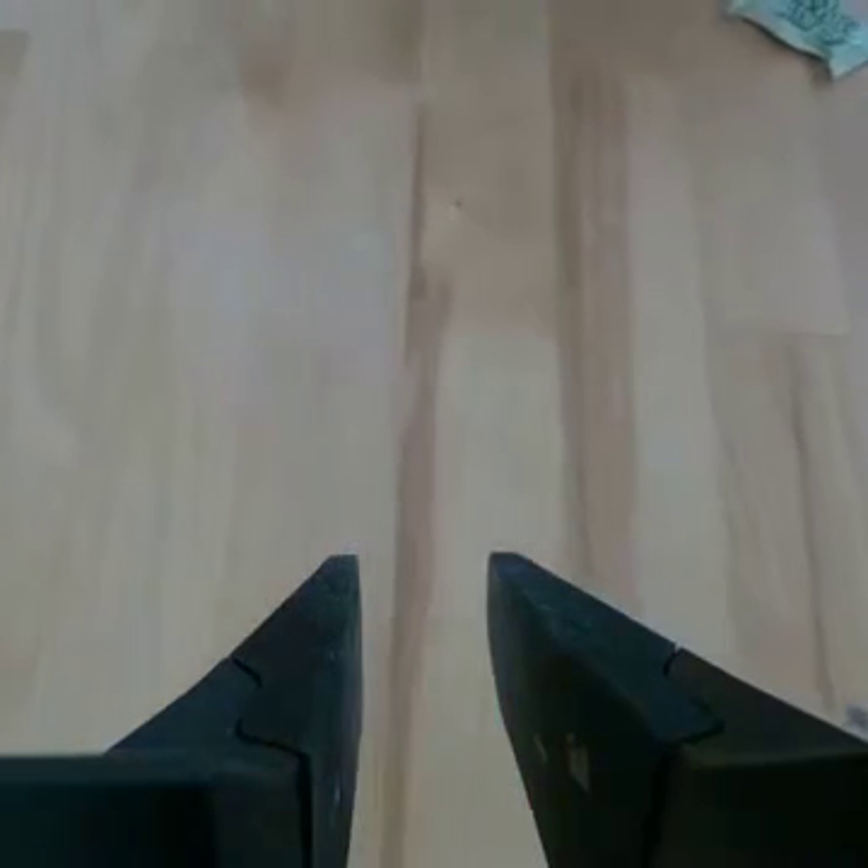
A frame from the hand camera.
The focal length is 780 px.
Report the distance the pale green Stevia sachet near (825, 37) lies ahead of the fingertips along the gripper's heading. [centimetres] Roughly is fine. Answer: 22cm
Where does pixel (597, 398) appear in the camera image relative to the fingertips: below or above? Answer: above
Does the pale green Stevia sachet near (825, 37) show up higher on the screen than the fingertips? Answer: yes
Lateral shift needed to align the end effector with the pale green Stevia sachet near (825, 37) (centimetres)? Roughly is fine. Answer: 16cm right
